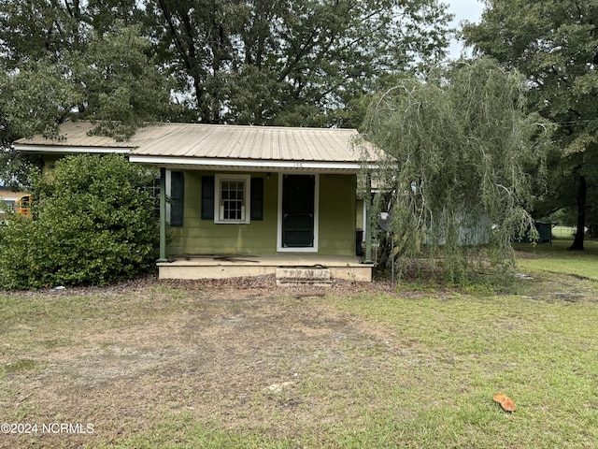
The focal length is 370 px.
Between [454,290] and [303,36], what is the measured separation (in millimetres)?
15596

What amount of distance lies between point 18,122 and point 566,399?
382 inches

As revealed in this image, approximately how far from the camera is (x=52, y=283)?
21.7 feet

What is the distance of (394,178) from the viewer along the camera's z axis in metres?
6.65

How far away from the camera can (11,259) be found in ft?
21.0

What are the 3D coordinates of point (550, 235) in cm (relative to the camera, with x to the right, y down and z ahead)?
(1381, 59, 2027)

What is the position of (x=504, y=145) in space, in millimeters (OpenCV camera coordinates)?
(3545, -1365, 6387)

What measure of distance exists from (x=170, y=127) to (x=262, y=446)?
30.8 feet

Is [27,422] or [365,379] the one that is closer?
[27,422]

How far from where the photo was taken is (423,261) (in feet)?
24.9

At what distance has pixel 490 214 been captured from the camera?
676 cm

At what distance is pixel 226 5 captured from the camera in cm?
1370

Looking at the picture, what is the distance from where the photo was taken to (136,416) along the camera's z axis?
265cm

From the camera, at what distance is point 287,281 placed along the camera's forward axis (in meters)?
7.20

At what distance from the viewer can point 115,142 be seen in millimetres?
8344

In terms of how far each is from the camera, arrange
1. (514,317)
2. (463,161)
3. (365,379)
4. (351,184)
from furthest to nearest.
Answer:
(351,184) → (463,161) → (514,317) → (365,379)

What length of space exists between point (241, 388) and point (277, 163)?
4.66 m

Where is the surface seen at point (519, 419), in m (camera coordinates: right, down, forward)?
(1.59, 1.40, 2.66)

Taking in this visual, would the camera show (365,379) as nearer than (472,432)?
No

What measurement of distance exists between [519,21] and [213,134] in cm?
1163

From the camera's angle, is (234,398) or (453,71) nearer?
(234,398)

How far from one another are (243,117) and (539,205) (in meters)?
14.5

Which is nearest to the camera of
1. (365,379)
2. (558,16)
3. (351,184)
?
(365,379)
